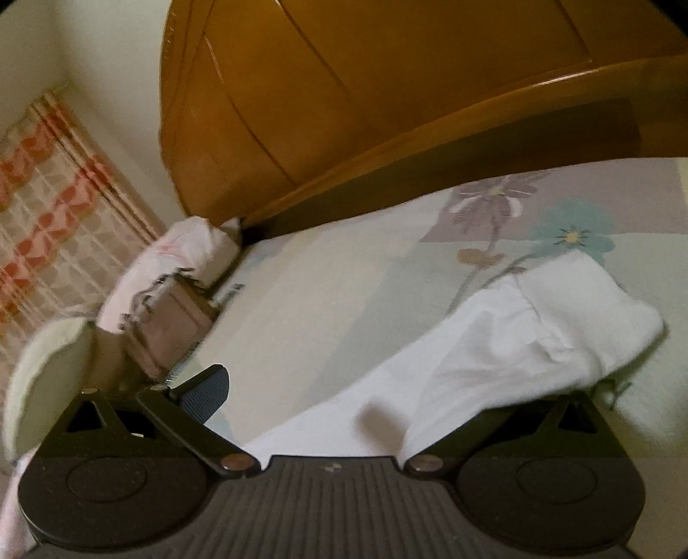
Pixel (447, 291) is how far from the camera? A rough figure will do.
Answer:
21 centimetres, roughly.
How far is pixel (122, 466) located from pixel (302, 281)? A rough figure will do.
Answer:
roughly 37 centimetres
Check: pixel (122, 466) nearer than 3 centimetres to camera? (yes/no)
Answer:
no
what is distance of pixel (302, 281) to the camera
A rough figure will do.
Answer:
I'd say 41 centimetres.
Which one is less deep in the scene, pixel (247, 116) or pixel (319, 404)?
Answer:
The nearer one is pixel (319, 404).
